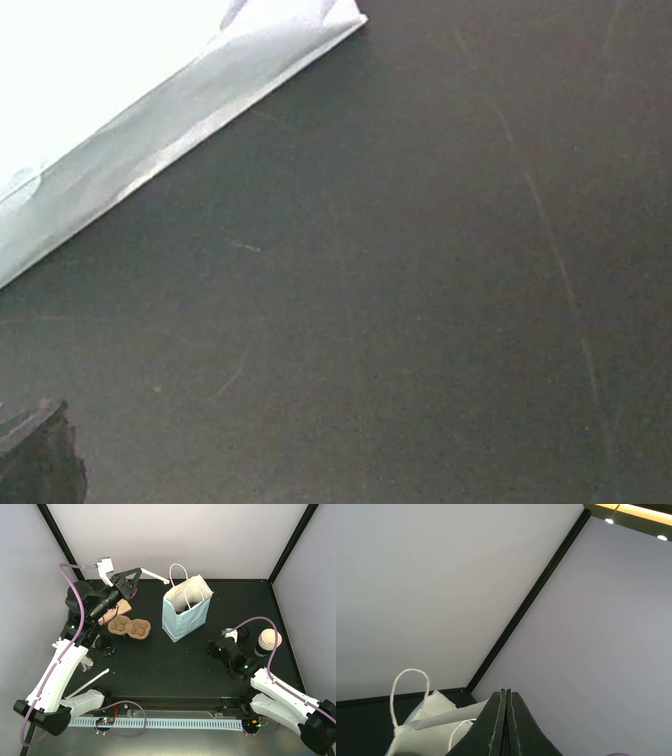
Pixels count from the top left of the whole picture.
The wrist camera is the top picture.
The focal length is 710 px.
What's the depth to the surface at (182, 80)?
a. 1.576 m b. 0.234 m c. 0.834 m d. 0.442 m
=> b
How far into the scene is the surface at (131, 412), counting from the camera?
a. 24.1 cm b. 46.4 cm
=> a
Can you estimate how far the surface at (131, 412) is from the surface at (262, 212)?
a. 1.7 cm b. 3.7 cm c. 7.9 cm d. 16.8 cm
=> c
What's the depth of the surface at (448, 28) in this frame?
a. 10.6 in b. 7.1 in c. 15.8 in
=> a
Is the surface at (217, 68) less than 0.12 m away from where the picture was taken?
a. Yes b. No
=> b
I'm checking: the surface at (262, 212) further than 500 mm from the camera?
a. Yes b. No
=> b
